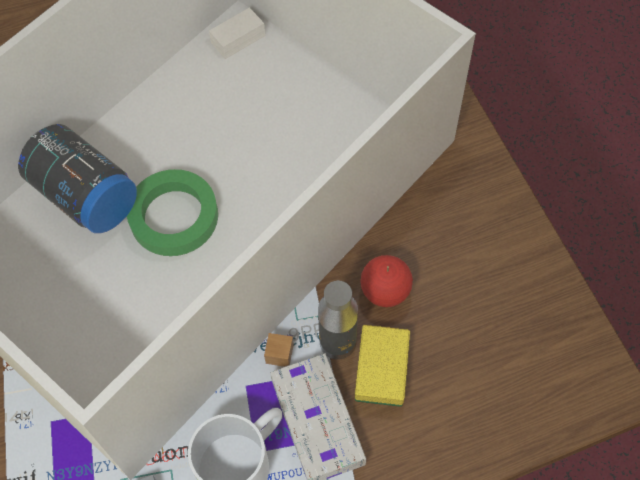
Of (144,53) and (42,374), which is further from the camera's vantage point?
(144,53)

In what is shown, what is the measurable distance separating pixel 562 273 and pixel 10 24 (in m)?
0.858

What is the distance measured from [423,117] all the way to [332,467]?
1.358ft

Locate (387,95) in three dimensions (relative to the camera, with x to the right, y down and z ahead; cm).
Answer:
(9.2, -19.7, 126.6)

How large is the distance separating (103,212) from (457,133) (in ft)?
1.575

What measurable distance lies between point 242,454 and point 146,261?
0.913 feet

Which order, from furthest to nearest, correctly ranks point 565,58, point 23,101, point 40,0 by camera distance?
point 565,58 → point 40,0 → point 23,101

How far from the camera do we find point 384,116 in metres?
1.005

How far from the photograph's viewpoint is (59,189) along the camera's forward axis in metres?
1.119

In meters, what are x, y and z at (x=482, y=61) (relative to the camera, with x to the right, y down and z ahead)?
(0.362, -0.397, 2.070)

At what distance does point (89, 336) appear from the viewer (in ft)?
3.697

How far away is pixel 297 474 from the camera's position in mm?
1049

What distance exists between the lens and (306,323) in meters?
1.133

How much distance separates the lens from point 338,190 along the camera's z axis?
3.321 ft

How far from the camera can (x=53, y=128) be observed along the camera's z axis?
115.3 cm

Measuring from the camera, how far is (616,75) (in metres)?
2.046

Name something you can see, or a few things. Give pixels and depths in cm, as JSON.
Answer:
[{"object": "mug", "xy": [232, 447], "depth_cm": 106.0}, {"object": "cube", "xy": [278, 350], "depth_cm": 108.7}]

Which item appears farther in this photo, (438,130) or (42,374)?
(438,130)
